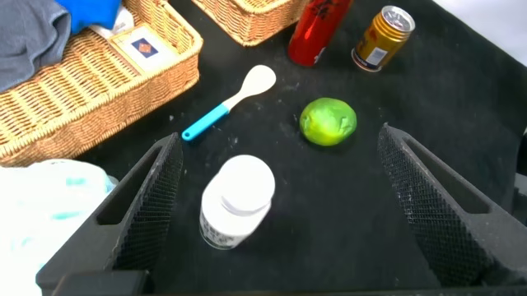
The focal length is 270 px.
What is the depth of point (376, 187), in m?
0.377
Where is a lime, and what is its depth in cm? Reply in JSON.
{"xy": [328, 117], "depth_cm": 34.5}
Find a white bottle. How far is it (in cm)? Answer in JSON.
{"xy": [239, 192], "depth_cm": 17.9}
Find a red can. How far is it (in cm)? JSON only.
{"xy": [324, 11], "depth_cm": 36.9}
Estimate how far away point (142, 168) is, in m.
0.096
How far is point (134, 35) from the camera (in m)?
0.369
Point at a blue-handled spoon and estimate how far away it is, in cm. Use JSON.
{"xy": [260, 78], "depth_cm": 41.2}
